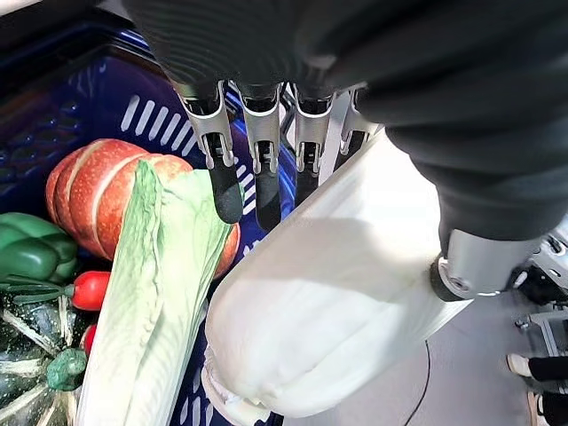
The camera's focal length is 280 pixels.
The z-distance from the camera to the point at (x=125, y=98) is 31.9 centimeters.
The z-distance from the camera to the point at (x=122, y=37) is 27.2 centimeters.
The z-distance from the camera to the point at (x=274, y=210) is 16.2 centimeters.
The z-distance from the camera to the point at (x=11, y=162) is 24.5 centimeters.
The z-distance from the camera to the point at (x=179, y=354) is 24.7 centimeters.
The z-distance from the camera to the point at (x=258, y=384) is 10.9 centimeters.
